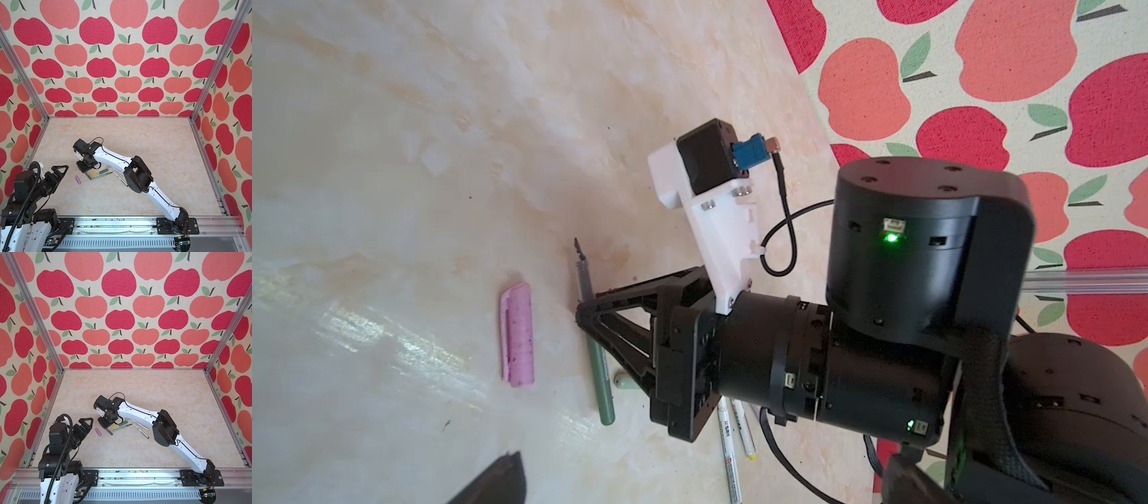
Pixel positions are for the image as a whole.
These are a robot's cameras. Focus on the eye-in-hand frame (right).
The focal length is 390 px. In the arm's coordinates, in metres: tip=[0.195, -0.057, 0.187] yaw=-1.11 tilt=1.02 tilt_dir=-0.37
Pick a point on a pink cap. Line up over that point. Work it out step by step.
Pink cap: at (517, 333)
Spot straight below the gripper: (438, 388)
Error right in the picture ~ 0.036 m
Error up in the picture ~ 0.026 m
Picture right, in the arm's axes = (cos(yaw), sin(yaw)) = (cos(-1.11), sin(-1.11)) = (0.445, -0.896)
Picture up, in the arm's axes = (-sin(yaw), cos(yaw)) = (0.896, 0.445)
Move = error right * picture right + error up * picture up = 0.036 * (0.445, -0.896) + 0.026 * (0.896, 0.445) = (0.039, -0.021) m
Target = tip + move = (0.195, -0.057) + (0.039, -0.021) = (0.234, -0.078) m
Distance to move = sqrt(0.039**2 + (-0.021)**2) = 0.044 m
Already lined up (within 0.02 m)? 0.044 >= 0.02, so no
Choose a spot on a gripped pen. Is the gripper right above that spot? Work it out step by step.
Gripped pen: at (599, 375)
Spot straight below the gripper: (438, 388)
Error right in the picture ~ 0.101 m
Error up in the picture ~ -0.006 m (as if seen from straight overhead; perspective puts the point's pixel above the landing spot)
Picture right, in the arm's axes = (cos(yaw), sin(yaw)) = (cos(-1.11), sin(-1.11)) = (0.445, -0.896)
Picture up, in the arm's axes = (-sin(yaw), cos(yaw)) = (0.896, 0.445)
Move = error right * picture right + error up * picture up = 0.101 * (0.445, -0.896) + (-0.006) * (0.896, 0.445) = (0.040, -0.093) m
Target = tip + move = (0.195, -0.057) + (0.040, -0.093) = (0.235, -0.150) m
Distance to move = sqrt(0.040**2 + (-0.093)**2) = 0.101 m
Lined up (within 0.02 m)? 0.101 >= 0.02, so no
